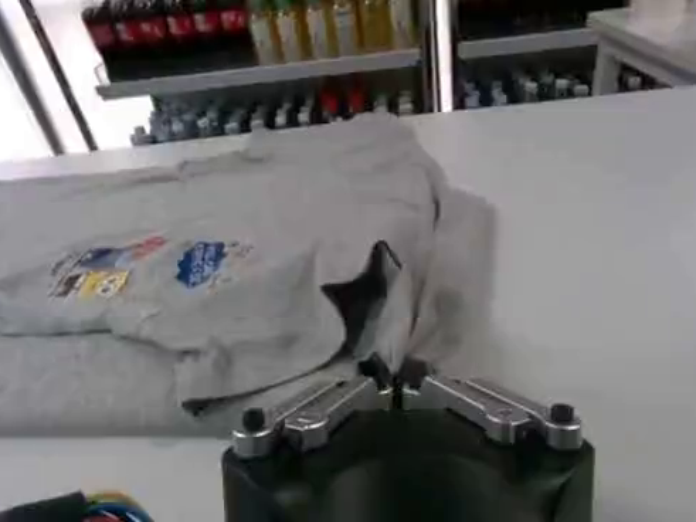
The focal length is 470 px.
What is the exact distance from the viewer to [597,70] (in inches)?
41.51

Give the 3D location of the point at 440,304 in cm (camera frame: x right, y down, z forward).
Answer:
(5.7, 2.6, 28.5)

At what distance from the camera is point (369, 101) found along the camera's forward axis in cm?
136.1

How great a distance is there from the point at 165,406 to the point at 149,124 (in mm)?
1475

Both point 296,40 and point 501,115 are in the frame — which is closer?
point 501,115

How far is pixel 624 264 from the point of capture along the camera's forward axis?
11.43 inches

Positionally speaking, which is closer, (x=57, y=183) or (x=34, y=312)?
(x=34, y=312)

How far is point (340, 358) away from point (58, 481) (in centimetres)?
14.0

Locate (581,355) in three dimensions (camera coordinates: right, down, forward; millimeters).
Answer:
(123, 49, 236)

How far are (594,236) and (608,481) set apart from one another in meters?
0.19

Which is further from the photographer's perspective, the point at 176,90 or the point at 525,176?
the point at 176,90

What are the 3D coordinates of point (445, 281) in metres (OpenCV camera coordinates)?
(0.064, 0.013, 0.302)

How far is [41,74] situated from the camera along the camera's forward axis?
77.78 inches

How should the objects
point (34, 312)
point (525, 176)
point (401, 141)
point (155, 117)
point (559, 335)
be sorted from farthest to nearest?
point (155, 117)
point (401, 141)
point (525, 176)
point (34, 312)
point (559, 335)

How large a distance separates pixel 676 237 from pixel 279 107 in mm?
1330

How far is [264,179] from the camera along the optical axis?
1.515 feet

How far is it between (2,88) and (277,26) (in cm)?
148.1

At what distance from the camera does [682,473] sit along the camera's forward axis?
179 millimetres

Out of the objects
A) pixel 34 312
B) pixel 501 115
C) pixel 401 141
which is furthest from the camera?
pixel 501 115

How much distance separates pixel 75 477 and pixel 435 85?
3.820ft

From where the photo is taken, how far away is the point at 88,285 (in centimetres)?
35.3

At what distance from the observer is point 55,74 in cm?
124.0

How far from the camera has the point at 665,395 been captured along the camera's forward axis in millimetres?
209
